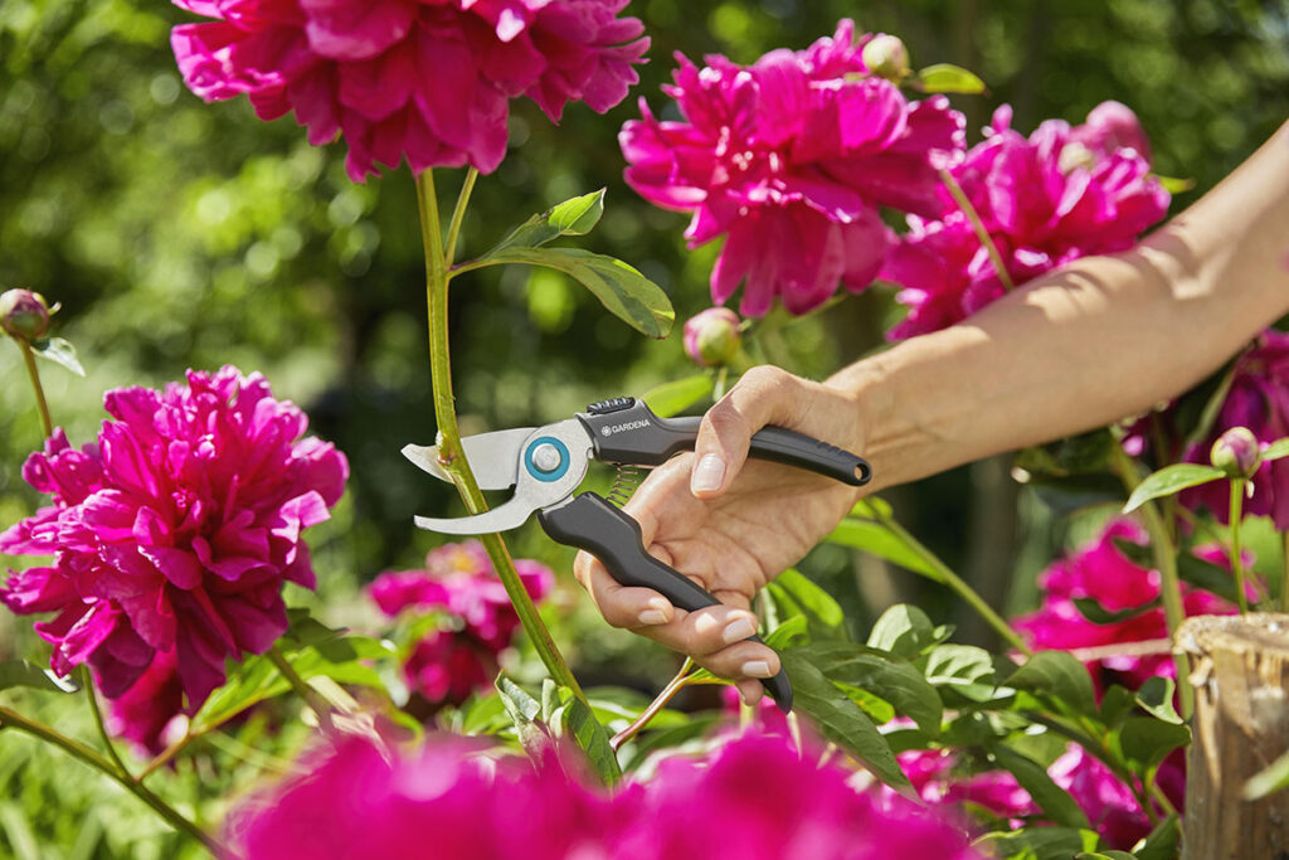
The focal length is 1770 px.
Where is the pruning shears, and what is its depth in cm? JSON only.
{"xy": [596, 514], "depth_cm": 75.5}
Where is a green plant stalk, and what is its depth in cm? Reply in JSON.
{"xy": [451, 430], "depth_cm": 72.5}
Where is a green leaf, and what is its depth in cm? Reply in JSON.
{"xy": [603, 283], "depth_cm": 72.0}
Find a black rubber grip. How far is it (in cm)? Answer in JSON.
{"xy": [681, 435], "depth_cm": 79.4}
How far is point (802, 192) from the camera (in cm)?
86.5
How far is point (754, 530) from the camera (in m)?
0.847
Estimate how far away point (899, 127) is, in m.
0.863
